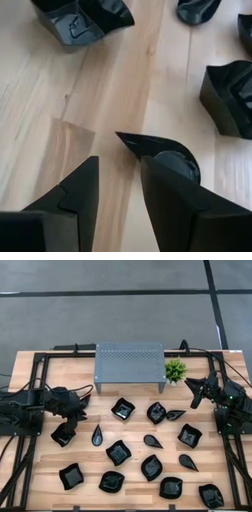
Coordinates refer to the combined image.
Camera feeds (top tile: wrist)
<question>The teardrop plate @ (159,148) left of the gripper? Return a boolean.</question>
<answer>false</answer>
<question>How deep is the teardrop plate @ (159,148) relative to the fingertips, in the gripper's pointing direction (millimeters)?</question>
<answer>82 mm</answer>
